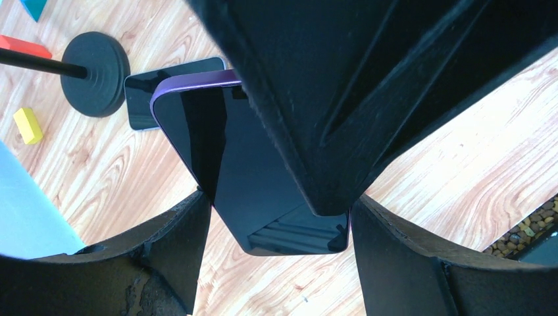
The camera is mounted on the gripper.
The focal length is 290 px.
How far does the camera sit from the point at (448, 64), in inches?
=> 2.3 in
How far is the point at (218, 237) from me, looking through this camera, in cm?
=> 34.9 cm
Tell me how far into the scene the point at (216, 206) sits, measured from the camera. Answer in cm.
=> 14.6 cm
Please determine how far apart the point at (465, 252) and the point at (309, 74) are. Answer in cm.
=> 6.2 cm
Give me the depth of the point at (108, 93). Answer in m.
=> 0.367 m
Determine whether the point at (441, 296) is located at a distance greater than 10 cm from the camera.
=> No
